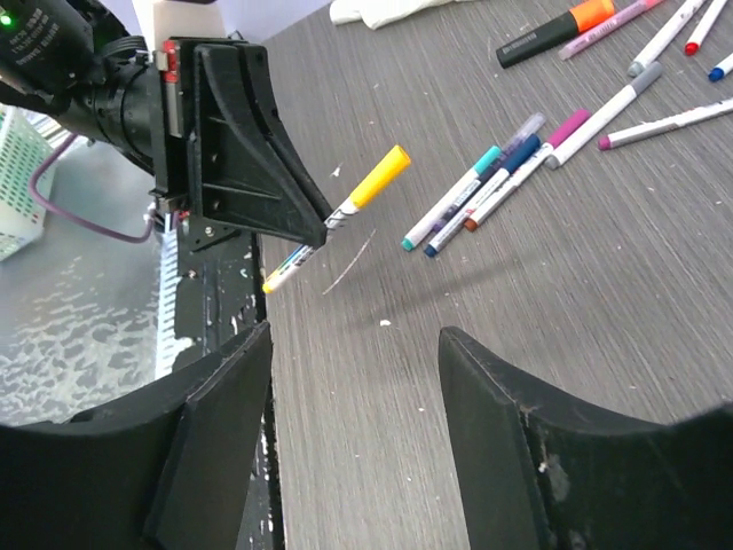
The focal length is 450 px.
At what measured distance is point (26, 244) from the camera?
699 mm

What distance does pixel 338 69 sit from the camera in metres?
0.563

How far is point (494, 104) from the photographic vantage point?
43.5 centimetres

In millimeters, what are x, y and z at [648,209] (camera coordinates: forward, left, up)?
(331, -215, 53)

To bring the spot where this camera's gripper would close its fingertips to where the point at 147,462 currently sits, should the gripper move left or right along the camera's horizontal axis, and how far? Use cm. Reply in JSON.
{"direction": "left", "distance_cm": 2.9}

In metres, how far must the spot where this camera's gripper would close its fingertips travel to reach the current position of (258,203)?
0.147

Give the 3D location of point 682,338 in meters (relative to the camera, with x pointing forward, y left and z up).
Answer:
(0.288, -0.208, -0.038)

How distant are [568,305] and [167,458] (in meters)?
0.314

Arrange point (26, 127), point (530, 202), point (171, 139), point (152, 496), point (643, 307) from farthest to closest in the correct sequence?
point (26, 127) > point (530, 202) > point (643, 307) > point (171, 139) > point (152, 496)

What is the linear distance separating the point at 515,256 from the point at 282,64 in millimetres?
450

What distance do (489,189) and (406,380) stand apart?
177 mm

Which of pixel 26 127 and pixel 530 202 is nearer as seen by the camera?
pixel 530 202

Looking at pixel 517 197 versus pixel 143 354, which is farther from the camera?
pixel 143 354

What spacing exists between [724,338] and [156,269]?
0.543 m

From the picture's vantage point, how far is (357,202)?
0.804 feet

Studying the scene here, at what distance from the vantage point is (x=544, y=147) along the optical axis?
381 millimetres

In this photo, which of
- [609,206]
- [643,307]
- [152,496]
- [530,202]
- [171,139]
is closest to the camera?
[152,496]

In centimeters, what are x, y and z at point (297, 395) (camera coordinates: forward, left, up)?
(38.8, 5.4, -10.0)

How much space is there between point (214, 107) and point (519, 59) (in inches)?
12.98

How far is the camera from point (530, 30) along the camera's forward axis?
1.494ft

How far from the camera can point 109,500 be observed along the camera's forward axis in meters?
0.059

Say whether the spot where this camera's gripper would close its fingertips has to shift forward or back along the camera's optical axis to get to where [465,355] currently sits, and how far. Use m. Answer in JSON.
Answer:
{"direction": "back", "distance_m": 0.037}

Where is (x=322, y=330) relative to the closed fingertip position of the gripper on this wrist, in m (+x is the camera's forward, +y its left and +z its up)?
(0.257, 0.032, -0.028)

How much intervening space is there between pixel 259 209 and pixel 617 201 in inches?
10.62

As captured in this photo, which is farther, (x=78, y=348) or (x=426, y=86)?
(x=78, y=348)

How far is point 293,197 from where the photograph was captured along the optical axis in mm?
258

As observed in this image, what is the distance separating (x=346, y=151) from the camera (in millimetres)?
493
